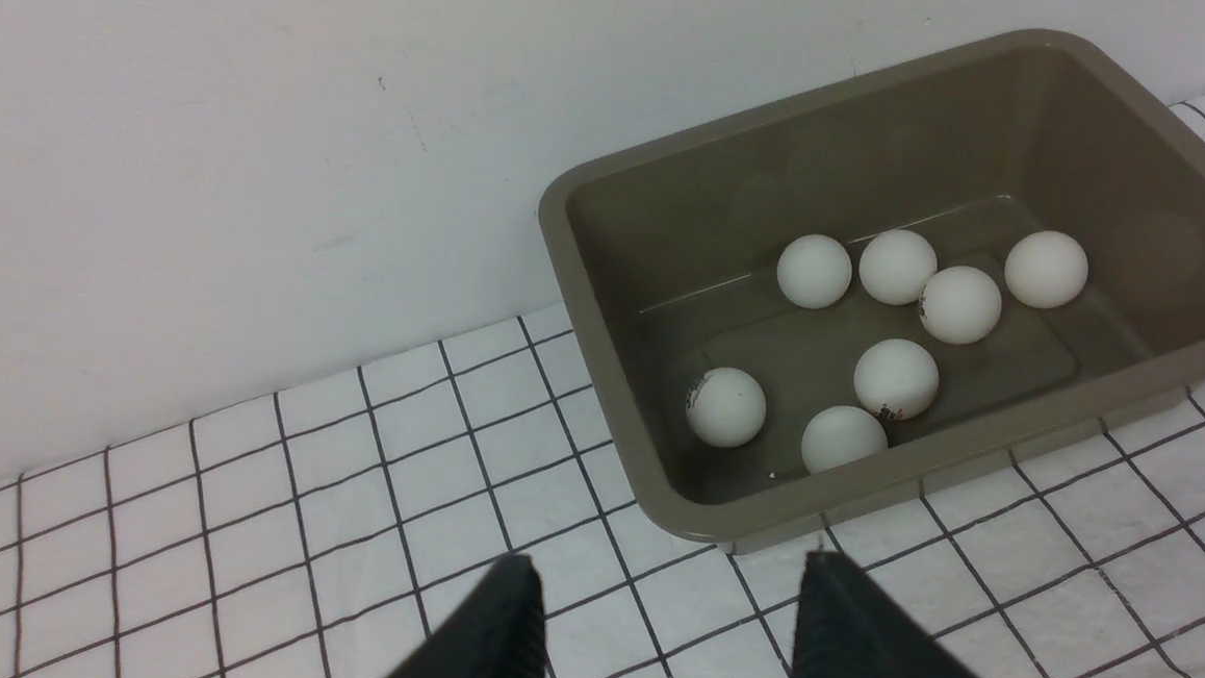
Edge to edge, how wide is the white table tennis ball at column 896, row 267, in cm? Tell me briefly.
3.6 centimeters
